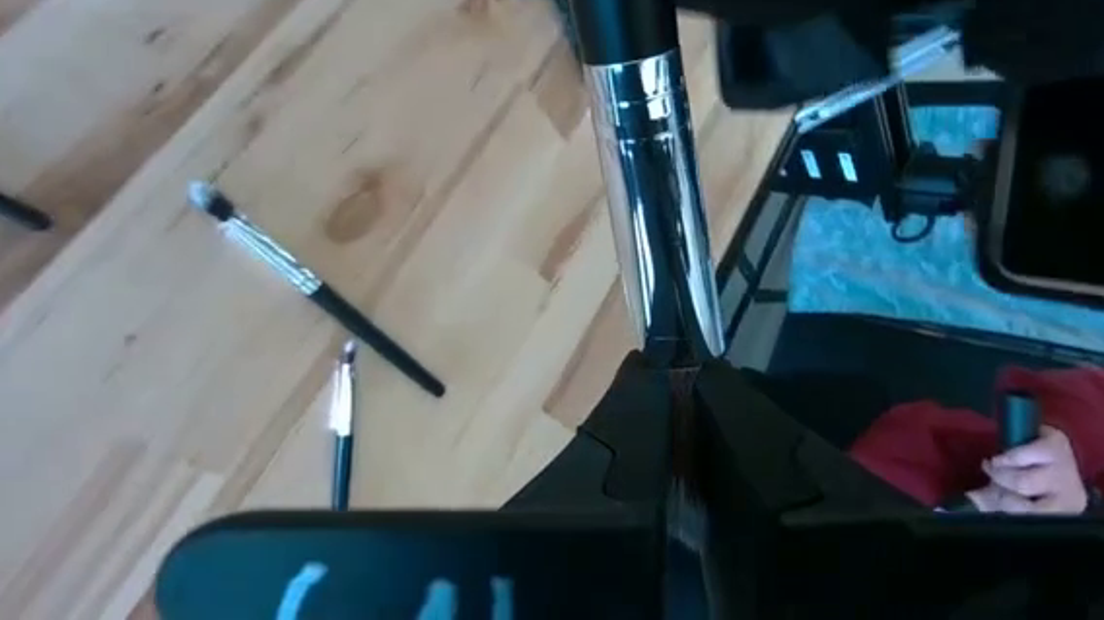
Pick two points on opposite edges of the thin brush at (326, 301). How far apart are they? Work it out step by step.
True size ≈ 13.4 cm
Endpoints: (191, 187), (437, 395)
Size in the image = √((437 - 191)² + (395 - 187)²) = 322 px
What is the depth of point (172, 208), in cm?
20.4
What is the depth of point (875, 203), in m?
0.74
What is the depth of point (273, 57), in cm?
21.8
